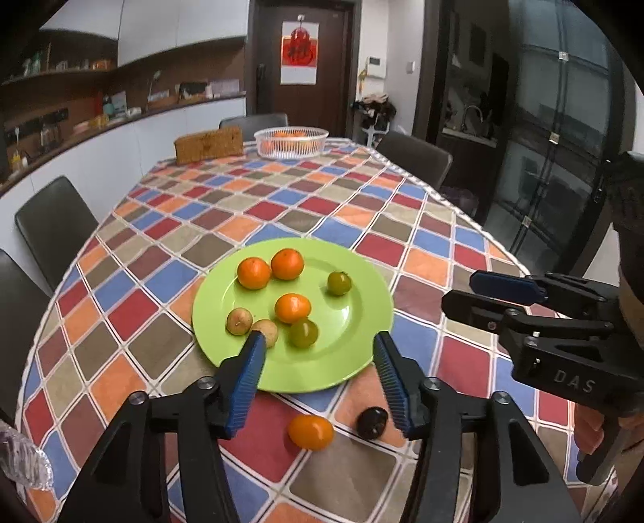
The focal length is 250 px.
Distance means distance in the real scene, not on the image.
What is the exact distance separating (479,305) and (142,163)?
2.152 m

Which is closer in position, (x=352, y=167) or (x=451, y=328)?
(x=451, y=328)

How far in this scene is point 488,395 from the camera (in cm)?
19.3

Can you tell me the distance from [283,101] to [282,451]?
244.5 cm

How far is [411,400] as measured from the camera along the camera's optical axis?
73mm

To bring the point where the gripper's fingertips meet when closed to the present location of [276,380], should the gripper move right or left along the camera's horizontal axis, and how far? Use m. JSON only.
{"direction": "left", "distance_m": 0.037}

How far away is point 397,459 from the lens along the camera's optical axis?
6.13 inches

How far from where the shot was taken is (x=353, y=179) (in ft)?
2.005

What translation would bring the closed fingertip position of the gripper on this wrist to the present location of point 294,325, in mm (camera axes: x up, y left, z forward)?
(-14, 23, 98)

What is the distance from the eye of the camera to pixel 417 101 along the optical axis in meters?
1.435

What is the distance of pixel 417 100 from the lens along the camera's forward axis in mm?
1442

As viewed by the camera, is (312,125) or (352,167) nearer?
(352,167)

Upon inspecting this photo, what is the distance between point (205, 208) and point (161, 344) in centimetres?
32.6

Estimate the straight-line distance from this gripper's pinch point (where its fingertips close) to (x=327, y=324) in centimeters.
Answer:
13.0

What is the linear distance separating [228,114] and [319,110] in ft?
3.111

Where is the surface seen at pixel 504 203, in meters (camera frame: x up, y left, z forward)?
(0.406, -1.068, 1.097)

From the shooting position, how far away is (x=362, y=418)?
0.171 meters

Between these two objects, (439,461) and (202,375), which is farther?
(202,375)

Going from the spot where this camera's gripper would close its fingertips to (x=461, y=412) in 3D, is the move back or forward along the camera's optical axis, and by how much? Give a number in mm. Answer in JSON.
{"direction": "back", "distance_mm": 66}

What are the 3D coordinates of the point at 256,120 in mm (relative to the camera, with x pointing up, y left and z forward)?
(780, 318, 1056)

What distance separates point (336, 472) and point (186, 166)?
36.23 inches

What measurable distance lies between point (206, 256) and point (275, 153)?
1.795 ft

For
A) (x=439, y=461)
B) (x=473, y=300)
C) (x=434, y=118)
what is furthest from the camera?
(x=434, y=118)

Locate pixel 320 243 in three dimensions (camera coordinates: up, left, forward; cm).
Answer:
(4.2, -0.2, 34.5)

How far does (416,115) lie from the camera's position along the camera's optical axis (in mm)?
1512

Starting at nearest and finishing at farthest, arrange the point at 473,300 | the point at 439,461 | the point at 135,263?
the point at 439,461 < the point at 473,300 < the point at 135,263

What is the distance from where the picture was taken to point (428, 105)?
142.9cm
